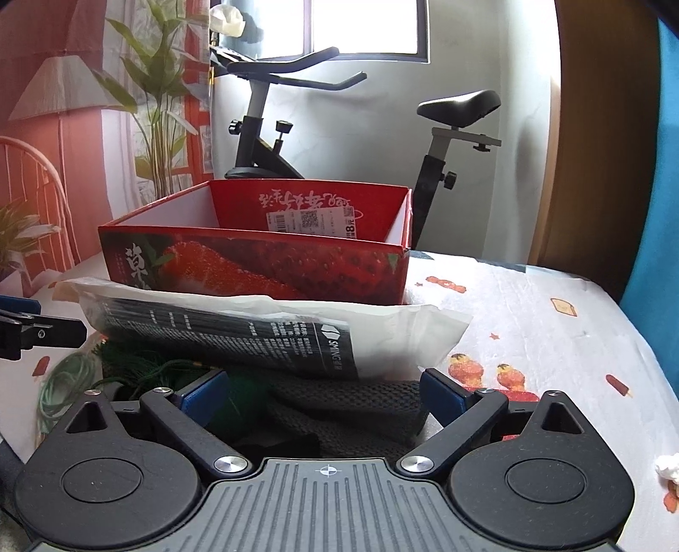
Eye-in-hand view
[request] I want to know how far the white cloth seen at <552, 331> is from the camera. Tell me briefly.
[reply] The white cloth seen at <552, 331> sits about 0.314 metres away.
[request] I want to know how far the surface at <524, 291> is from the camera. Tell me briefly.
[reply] The surface at <524, 291> sits about 0.403 metres away.
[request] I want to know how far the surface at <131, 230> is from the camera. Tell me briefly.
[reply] The surface at <131, 230> sits about 0.247 metres away.
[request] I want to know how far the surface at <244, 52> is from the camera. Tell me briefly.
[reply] The surface at <244, 52> sits about 1.137 metres away.
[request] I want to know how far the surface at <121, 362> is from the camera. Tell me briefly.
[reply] The surface at <121, 362> sits about 0.201 metres away.
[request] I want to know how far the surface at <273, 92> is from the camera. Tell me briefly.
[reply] The surface at <273, 92> sits about 1.066 metres away.
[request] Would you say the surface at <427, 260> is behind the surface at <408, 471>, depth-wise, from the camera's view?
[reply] Yes.
